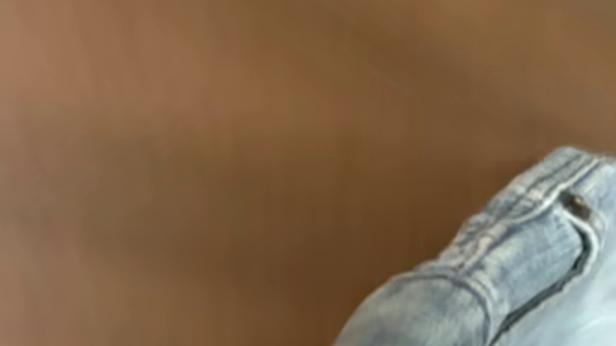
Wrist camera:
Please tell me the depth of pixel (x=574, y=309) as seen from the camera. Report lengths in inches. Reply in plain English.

Close to 12.1 inches.

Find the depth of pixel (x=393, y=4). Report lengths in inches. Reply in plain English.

It's 13.1 inches away.

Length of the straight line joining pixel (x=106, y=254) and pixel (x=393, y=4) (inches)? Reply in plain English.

That's roughly 7.9 inches.

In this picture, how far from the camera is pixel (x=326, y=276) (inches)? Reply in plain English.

Estimated at 10.2 inches.

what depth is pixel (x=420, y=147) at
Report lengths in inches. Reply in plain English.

The camera is 12.1 inches from pixel (x=420, y=147).

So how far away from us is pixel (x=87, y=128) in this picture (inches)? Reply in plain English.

About 9.4 inches from the camera.

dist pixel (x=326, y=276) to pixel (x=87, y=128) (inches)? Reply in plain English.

It comes to 4.4 inches.

